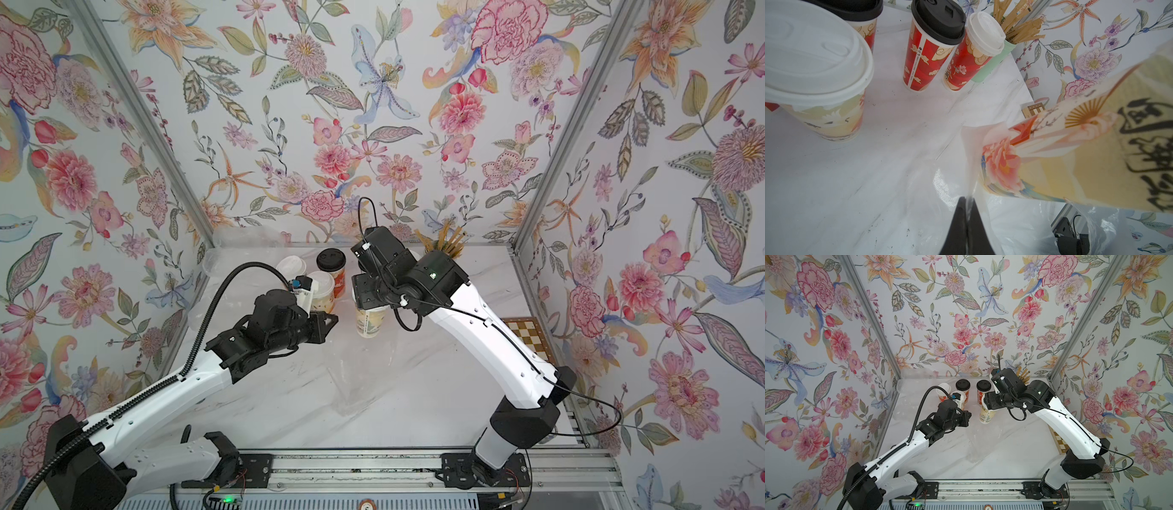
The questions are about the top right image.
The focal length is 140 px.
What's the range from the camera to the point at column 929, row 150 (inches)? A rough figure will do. 12
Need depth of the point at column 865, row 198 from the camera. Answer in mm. 231
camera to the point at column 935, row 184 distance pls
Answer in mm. 296
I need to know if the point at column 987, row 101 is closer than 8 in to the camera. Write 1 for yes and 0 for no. 0
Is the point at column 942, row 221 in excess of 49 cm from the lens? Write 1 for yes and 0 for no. 0
